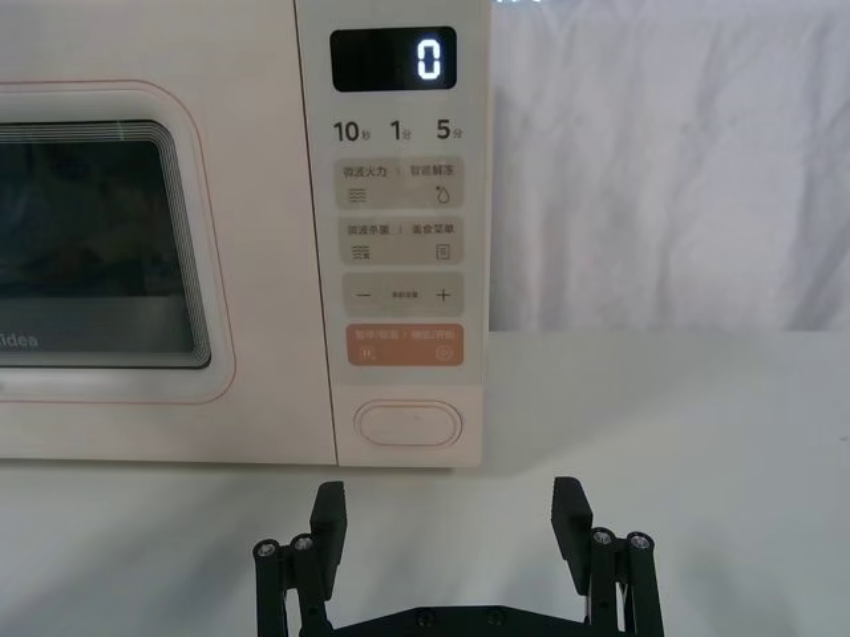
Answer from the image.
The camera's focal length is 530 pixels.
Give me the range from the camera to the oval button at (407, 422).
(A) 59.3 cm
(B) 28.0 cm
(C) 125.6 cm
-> (B)
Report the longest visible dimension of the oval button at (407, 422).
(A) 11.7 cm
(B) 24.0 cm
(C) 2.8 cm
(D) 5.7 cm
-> (D)
